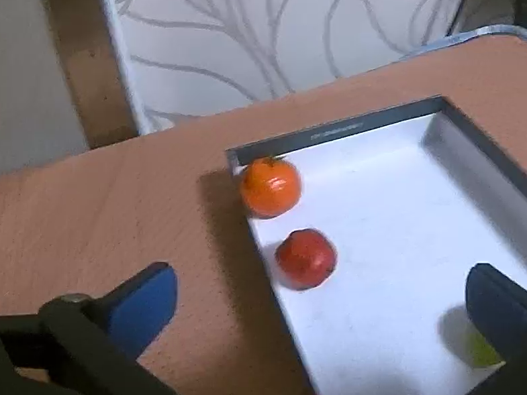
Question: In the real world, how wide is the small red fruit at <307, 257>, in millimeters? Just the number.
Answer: 32

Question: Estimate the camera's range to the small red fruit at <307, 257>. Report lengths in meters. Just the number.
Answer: 0.281

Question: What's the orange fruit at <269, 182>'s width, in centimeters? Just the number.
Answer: 4.0

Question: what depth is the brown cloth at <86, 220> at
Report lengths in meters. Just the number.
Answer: 0.351

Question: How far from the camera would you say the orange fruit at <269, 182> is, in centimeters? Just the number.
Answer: 32.9

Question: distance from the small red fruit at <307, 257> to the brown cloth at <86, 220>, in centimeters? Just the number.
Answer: 18.4

